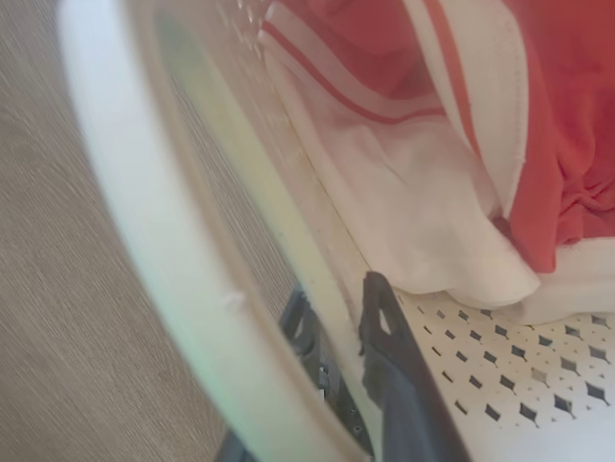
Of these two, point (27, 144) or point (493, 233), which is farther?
point (27, 144)

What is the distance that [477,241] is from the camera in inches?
5.04

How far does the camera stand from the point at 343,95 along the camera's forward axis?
14.4cm

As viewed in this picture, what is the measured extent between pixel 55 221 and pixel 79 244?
31 millimetres

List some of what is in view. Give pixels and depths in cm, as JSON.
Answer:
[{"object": "white garment", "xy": [421, 223], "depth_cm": 14.1}]

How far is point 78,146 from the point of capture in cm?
39.1

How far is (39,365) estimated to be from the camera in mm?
446

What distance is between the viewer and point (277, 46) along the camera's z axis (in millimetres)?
139

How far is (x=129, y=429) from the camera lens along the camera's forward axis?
18.18 inches

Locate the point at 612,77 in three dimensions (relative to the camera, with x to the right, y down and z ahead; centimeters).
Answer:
(9.7, -4.9, 11.4)

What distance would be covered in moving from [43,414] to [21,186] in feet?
0.835

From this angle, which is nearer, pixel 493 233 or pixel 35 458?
pixel 493 233

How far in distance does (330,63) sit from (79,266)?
14.85 inches

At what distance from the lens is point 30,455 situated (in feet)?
1.561

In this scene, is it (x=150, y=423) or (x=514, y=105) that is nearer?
(x=514, y=105)

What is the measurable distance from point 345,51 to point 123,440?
0.501 meters

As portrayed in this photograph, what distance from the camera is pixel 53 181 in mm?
399

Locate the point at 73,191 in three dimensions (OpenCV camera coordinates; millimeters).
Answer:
(-223, -38, 401)
